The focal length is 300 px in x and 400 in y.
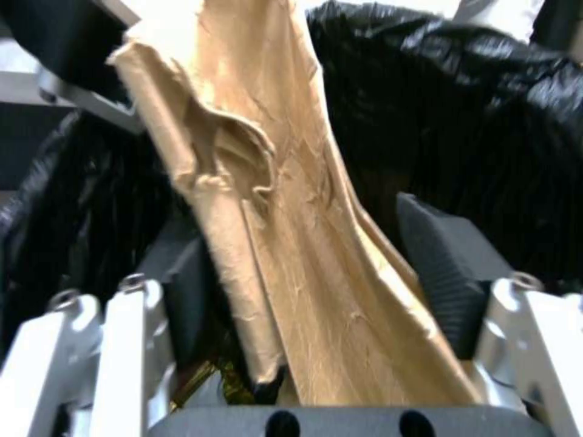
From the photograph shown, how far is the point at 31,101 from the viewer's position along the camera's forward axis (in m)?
0.459

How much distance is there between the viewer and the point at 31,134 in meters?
0.485

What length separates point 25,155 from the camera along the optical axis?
0.497m
